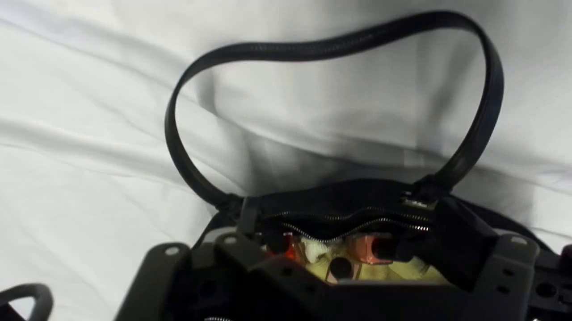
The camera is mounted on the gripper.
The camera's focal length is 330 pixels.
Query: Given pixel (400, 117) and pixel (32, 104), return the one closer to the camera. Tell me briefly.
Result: Between pixel (400, 117) and pixel (32, 104), the lens is nearest to pixel (400, 117).
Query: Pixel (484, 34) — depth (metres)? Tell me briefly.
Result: In camera coordinates, pixel (484, 34) has a depth of 0.193 m.
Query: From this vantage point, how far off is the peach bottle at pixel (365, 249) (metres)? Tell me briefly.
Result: The camera is separated from the peach bottle at pixel (365, 249) by 0.284 m.
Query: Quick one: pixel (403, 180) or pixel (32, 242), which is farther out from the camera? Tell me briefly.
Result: Looking at pixel (32, 242) and pixel (403, 180), the one further back is pixel (32, 242).
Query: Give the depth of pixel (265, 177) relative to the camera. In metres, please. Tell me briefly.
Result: The depth of pixel (265, 177) is 0.324 m.
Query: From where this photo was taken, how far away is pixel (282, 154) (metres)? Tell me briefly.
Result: Measured from the camera, pixel (282, 154) is 0.307 m away.
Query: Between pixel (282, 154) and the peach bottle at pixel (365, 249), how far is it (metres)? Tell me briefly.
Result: The distance from the peach bottle at pixel (365, 249) to pixel (282, 154) is 0.113 m.
